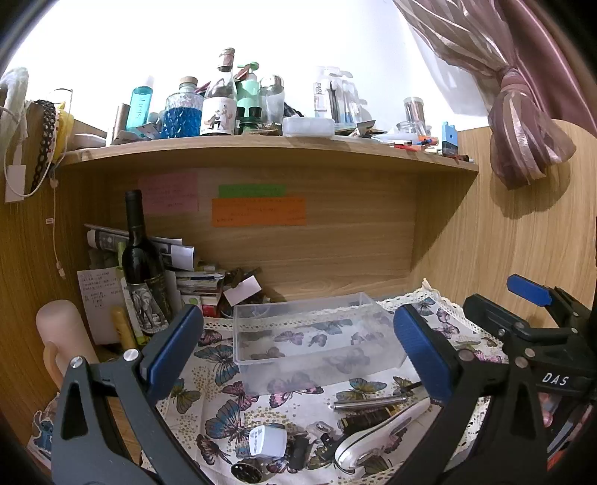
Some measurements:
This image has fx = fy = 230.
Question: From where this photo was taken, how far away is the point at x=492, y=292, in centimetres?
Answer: 33.0 centimetres

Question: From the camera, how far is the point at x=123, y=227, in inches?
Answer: 16.2 inches

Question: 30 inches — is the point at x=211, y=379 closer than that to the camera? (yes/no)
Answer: yes

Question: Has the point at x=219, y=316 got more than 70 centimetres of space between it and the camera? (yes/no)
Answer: no

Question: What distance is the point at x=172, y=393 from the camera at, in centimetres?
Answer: 23.8 centimetres

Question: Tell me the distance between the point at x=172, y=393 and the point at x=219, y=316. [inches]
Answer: 7.4 inches

